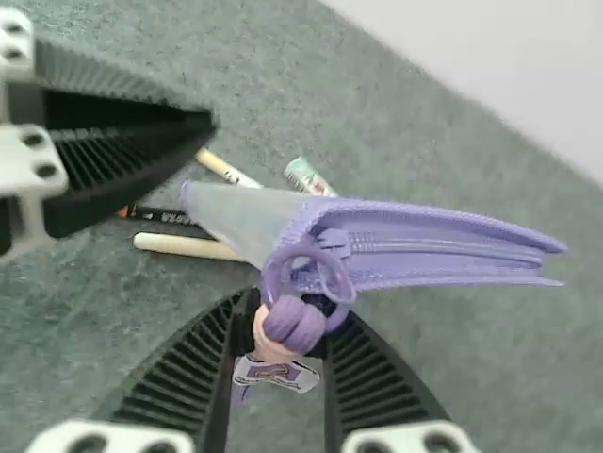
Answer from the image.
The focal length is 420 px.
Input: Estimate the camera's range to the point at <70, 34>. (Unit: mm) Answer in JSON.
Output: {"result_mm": 351}
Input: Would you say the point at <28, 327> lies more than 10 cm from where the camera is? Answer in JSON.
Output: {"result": true}
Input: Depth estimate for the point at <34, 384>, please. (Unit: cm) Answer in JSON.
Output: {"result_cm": 24.1}
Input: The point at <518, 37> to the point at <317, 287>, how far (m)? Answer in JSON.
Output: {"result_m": 0.446}
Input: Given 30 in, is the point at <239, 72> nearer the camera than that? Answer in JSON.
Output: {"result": true}
